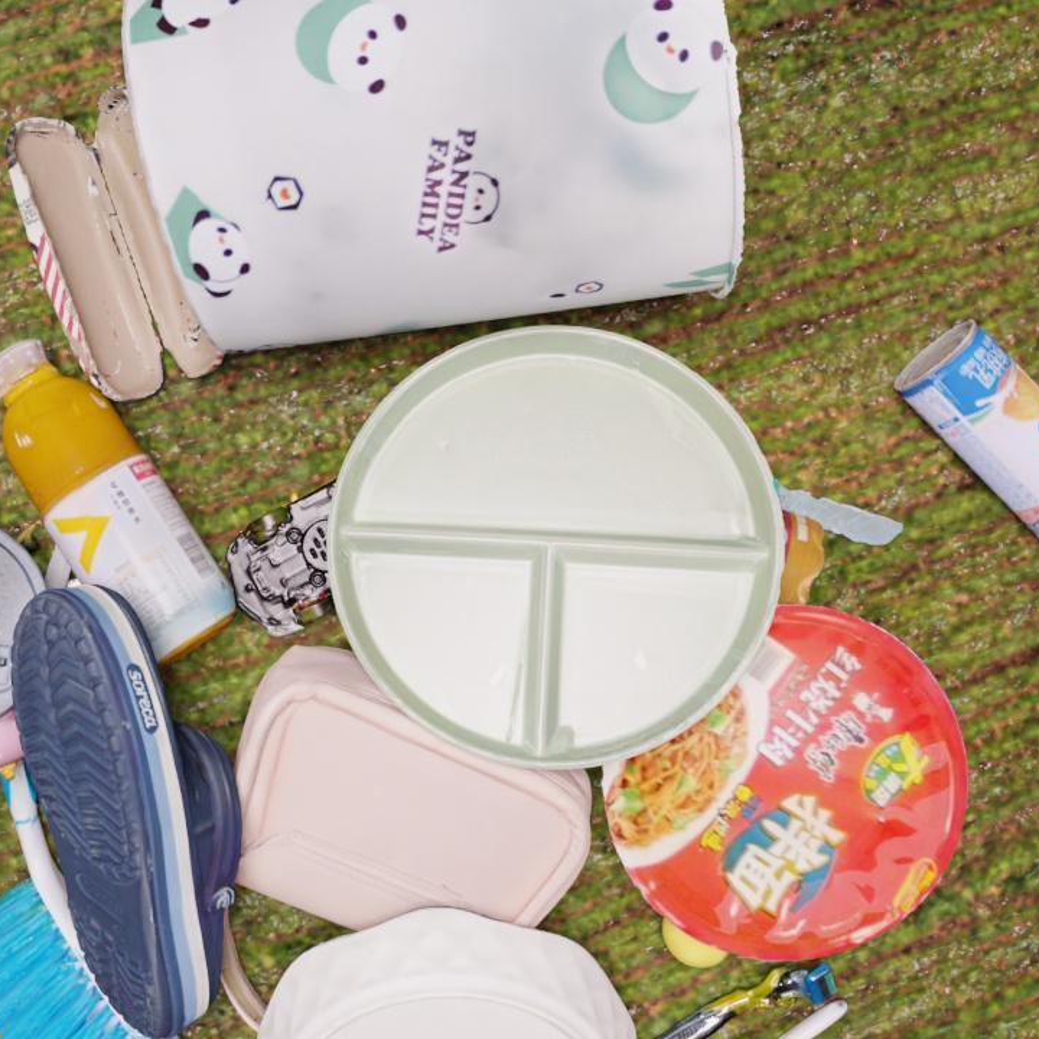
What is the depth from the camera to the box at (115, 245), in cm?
71.7
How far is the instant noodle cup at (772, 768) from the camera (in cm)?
72.9
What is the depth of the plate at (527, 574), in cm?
68.2
